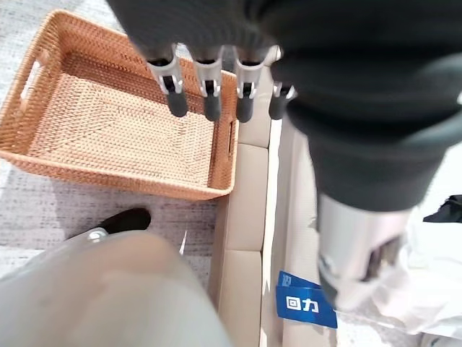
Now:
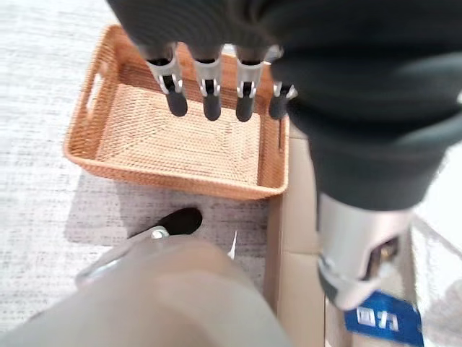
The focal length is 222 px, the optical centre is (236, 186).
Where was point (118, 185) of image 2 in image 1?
[55, 183]
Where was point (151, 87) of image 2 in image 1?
[99, 80]
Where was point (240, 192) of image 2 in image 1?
[190, 193]
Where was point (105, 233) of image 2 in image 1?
[37, 236]
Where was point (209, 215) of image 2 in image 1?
[159, 215]
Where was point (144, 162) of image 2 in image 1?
[85, 159]
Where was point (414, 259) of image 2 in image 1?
hidden
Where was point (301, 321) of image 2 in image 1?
[241, 313]
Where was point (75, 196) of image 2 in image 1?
[3, 194]
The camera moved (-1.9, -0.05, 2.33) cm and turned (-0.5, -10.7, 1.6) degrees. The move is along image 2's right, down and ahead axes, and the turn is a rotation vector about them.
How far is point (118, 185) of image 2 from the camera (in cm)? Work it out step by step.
In image 1: (55, 183)
Lens distortion: small
Without the rotation = (55, 183) rotated by (0.5, 10.7, -1.6) degrees = (115, 185)
Disparity in x = 115 - 118 = -3 px, too small to triangulate
Depth ~ 60.0 cm
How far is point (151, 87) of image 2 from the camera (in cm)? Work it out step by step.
In image 1: (99, 80)
Lens distortion: small
Without the rotation = (99, 80) rotated by (0.5, 10.7, -1.6) degrees = (148, 90)
Disparity in x = 148 - 151 = -3 px, too small to triangulate
Depth ~ 52.3 cm
